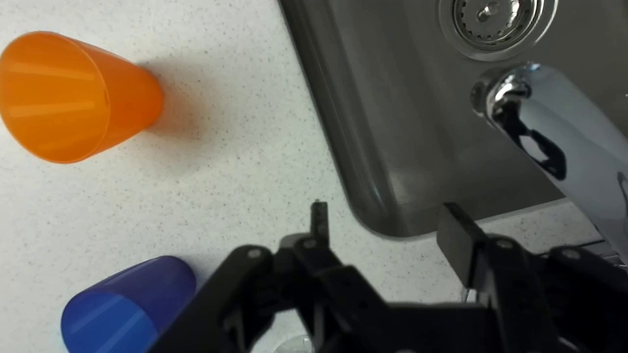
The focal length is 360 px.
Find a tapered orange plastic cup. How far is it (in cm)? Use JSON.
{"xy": [93, 98], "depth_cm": 28.9}
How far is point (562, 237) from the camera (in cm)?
26.9
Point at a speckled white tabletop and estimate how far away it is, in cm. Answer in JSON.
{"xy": [245, 162], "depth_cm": 29.6}
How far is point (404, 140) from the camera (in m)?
0.418
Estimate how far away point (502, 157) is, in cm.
40.7
